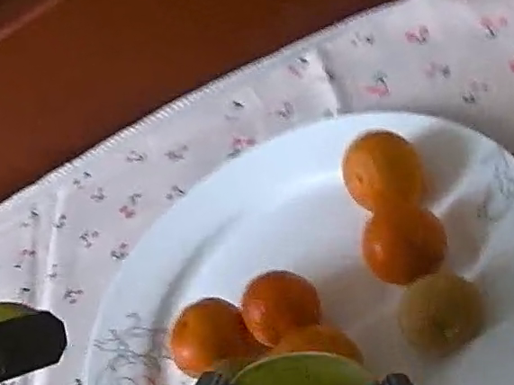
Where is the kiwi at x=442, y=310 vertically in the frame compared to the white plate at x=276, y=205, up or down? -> Down.
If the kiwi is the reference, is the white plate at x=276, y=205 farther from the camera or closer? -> Farther.
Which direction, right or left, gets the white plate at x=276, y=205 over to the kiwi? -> Right.
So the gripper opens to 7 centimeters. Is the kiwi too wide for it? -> Nope.
